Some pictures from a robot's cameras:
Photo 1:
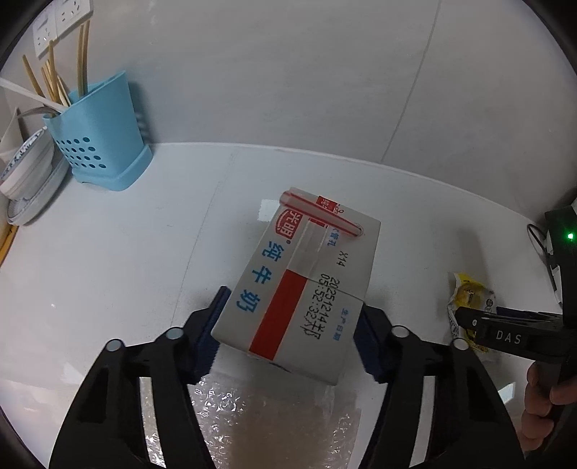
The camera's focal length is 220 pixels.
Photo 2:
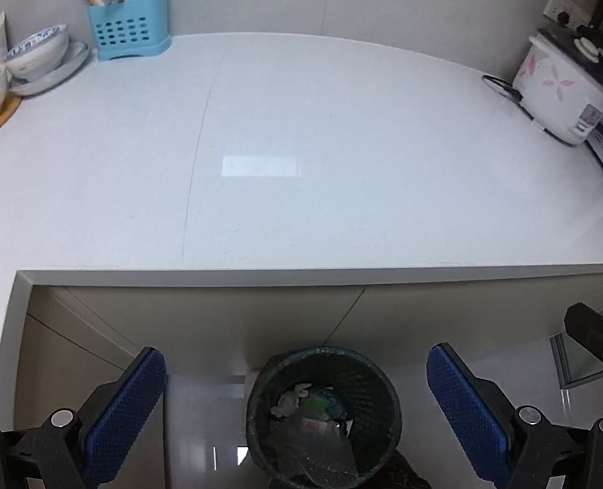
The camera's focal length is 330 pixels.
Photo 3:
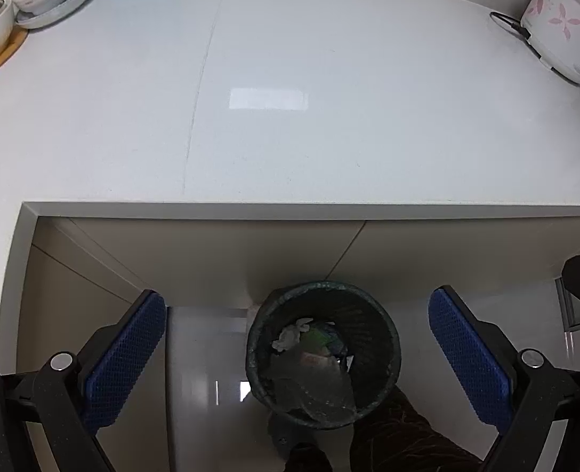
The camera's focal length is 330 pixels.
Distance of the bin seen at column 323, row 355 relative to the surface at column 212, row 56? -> 70.6 centimetres
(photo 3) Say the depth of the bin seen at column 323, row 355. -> 79.3 centimetres
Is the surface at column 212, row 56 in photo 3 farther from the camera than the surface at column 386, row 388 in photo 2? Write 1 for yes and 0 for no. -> 0
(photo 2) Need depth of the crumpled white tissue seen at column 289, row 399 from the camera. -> 76.5 centimetres
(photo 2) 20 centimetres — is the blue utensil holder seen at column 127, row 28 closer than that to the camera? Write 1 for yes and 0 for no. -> 0
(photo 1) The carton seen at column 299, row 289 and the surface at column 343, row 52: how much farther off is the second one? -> 8.6 centimetres
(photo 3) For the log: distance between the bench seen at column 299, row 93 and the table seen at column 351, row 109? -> 6.3 centimetres
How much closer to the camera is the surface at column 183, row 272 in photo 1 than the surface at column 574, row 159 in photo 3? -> 20.4 centimetres
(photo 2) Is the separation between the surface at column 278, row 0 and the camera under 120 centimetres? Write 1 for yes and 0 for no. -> 1
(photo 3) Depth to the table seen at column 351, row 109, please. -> 35.1 centimetres
